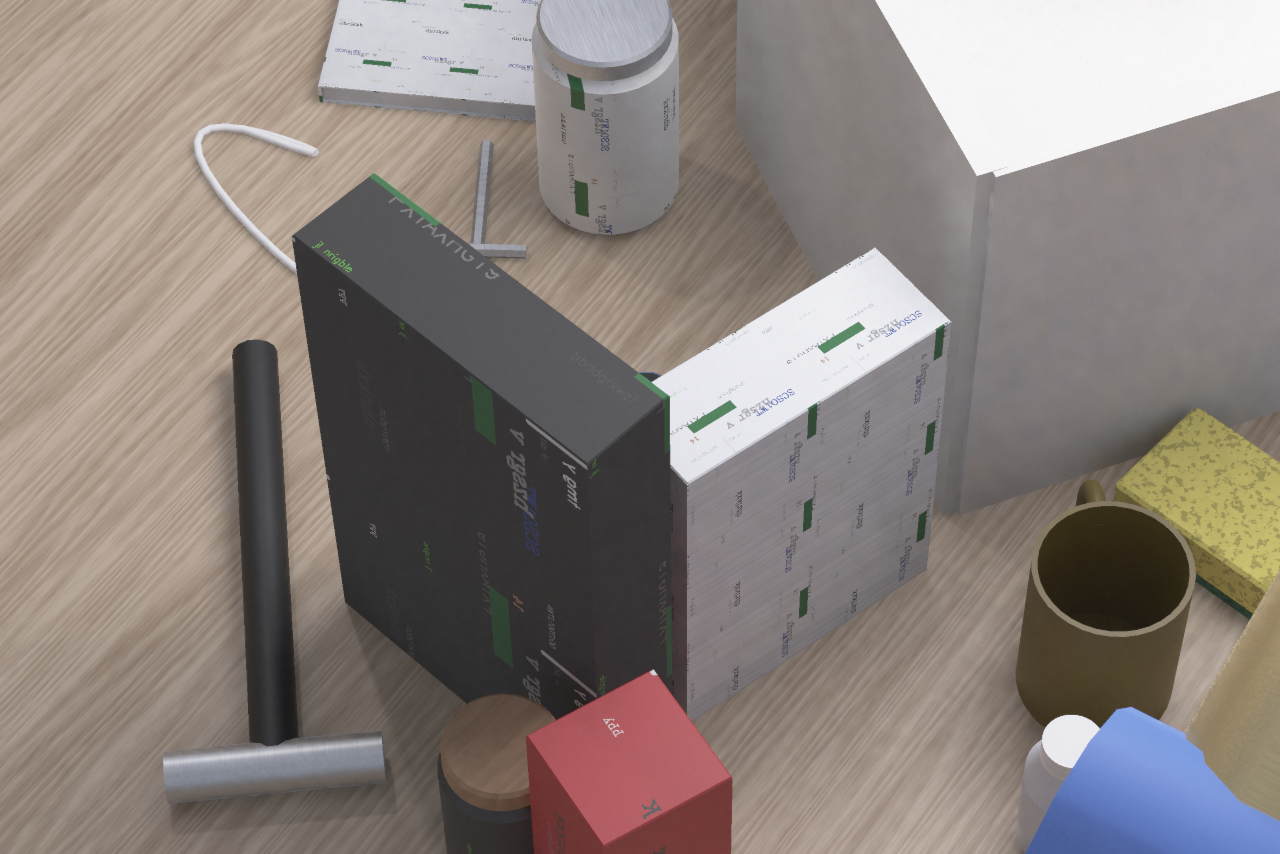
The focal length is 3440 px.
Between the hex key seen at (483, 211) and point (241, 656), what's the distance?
0.32 m

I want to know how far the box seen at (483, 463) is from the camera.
1.57 m

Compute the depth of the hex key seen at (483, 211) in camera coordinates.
1.96 m

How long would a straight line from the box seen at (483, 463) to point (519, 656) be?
0.15 m

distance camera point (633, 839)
1.52 m

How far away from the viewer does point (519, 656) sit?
1.68 m

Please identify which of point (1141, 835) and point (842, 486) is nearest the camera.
point (1141, 835)

